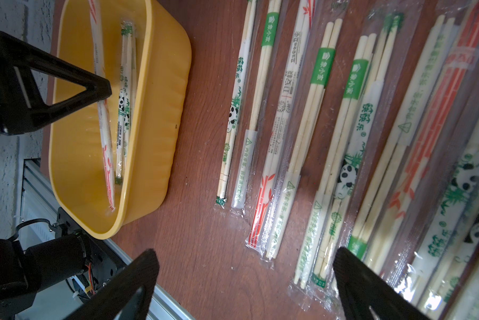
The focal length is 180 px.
Q: Find the distance between the yellow tray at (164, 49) and the camera. [centimeters]
A: 16.3 centimetres
Q: What is the lateral distance, with direction, from the gripper tips to the yellow tray (centimeters)?
A: 7.9 centimetres left
